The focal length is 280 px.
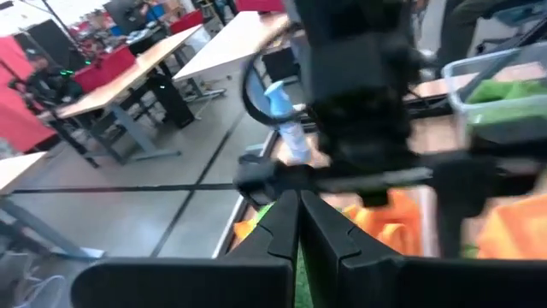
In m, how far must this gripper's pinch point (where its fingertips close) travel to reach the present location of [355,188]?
0.086

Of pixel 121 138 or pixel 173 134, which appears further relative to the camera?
pixel 121 138

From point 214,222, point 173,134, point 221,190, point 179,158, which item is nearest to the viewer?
point 214,222

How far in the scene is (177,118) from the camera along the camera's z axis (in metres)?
3.576

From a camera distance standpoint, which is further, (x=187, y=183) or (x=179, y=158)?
(x=179, y=158)

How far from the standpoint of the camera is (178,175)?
9.012 ft

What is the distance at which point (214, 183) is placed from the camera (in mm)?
2414

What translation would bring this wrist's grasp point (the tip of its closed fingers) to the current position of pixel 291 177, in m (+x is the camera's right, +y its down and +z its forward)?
(0.001, -0.005, 0.077)

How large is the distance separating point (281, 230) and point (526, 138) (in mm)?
157

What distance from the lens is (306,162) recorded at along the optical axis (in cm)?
80.4

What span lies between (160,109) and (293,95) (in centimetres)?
220.5

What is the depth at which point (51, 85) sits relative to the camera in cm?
310.9

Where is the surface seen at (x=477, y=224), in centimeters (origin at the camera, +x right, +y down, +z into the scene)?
(36.6, 12.3, 49.7)

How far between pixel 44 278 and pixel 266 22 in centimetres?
266.4

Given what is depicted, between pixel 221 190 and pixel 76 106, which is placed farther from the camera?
pixel 76 106

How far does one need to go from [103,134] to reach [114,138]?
127mm

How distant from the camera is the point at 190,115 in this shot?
363.3cm

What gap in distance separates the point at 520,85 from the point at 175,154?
3021mm

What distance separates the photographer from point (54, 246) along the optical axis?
2412mm

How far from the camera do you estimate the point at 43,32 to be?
306.0 cm

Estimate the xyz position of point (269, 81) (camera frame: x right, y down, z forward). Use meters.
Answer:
(-0.076, -0.973, 3.610)

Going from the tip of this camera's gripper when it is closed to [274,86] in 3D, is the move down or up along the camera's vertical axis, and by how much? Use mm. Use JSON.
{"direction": "up", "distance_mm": 190}

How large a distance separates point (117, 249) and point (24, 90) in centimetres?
249.4

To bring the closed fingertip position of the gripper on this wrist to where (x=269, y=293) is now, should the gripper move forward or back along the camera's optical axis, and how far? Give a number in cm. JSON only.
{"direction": "back", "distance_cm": 7.4}

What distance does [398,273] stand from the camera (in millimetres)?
38

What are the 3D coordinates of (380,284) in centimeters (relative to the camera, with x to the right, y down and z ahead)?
(1.6, 2.0, 4.3)

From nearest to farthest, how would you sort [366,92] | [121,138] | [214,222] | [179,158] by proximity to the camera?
[366,92], [214,222], [179,158], [121,138]
